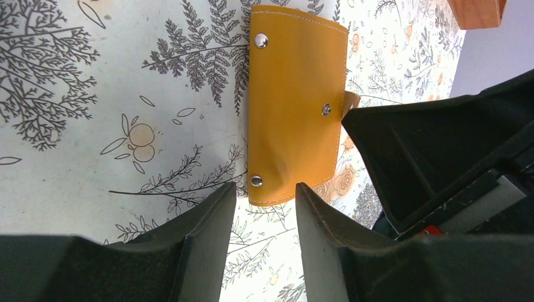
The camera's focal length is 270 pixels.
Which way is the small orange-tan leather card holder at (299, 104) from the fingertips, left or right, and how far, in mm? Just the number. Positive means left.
-19
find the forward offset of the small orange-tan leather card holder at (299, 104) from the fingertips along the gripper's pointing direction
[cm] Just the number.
3.6
